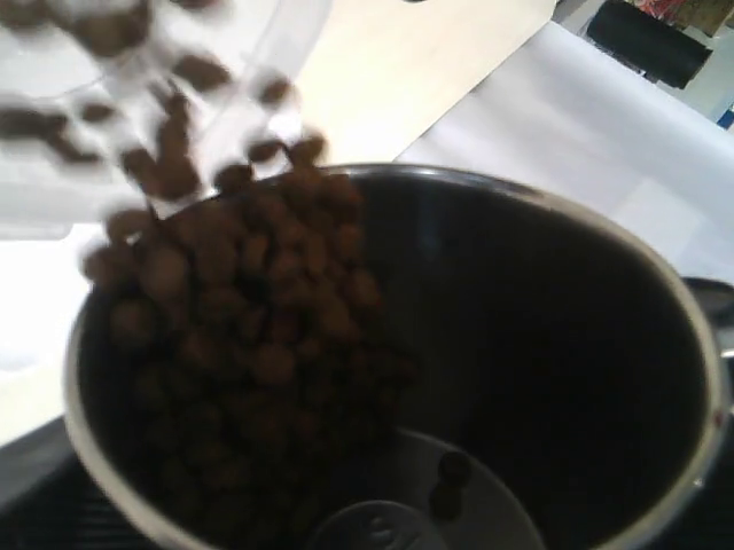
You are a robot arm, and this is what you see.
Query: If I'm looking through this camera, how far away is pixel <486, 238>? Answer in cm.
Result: 12.2 centimetres
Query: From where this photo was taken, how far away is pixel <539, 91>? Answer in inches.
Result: 28.4 inches
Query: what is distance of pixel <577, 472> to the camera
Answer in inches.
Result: 3.9 inches
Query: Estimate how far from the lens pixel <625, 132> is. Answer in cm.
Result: 68.2 centimetres
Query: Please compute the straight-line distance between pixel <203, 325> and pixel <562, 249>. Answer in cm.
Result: 7.1 centimetres
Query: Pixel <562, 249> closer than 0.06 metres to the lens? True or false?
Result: False
